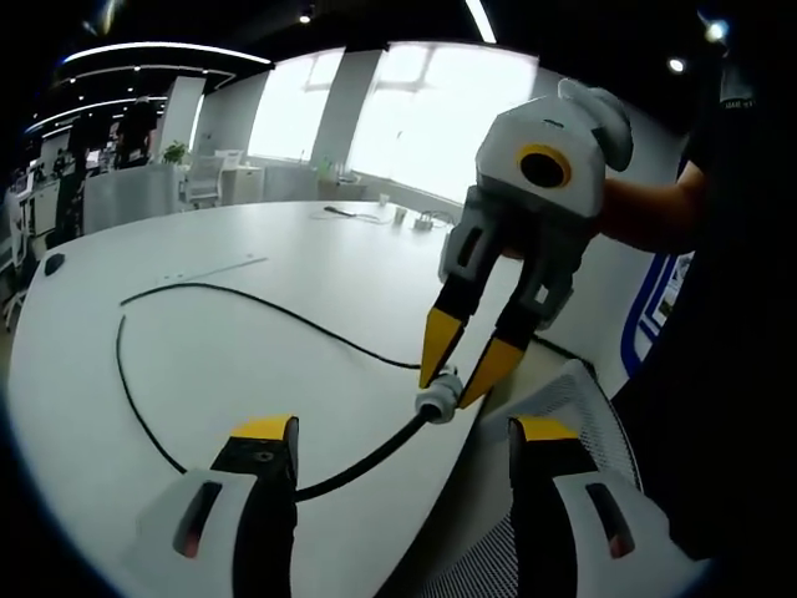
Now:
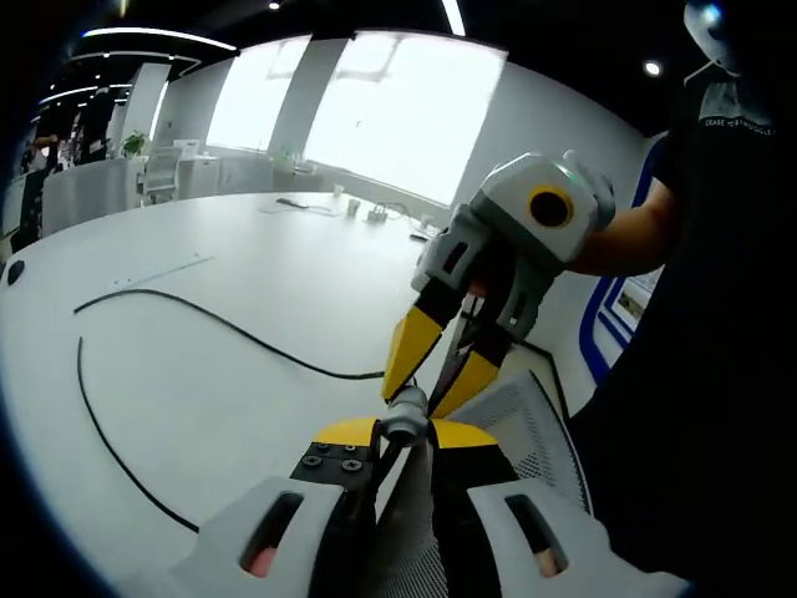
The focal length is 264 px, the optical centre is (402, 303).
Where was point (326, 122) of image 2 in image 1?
[368, 133]
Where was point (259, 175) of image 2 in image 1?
[304, 184]
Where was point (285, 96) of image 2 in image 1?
[324, 108]
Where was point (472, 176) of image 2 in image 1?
hidden
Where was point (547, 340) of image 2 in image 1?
[589, 352]
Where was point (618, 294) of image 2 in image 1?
[658, 302]
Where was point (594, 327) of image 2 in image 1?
[635, 335]
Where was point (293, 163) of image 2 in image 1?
[337, 173]
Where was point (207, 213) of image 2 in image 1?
[253, 218]
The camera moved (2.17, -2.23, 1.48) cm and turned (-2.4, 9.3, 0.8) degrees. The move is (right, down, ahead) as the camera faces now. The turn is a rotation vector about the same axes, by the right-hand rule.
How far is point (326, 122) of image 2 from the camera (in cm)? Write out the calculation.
Match in image 1: (368, 133)
Lens distortion: too large to triangulate
Depth by eye ≈ 250.3 cm
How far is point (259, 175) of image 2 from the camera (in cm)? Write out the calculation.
Match in image 1: (304, 184)
Lens distortion: too large to triangulate
Depth by eye ≈ 165.9 cm
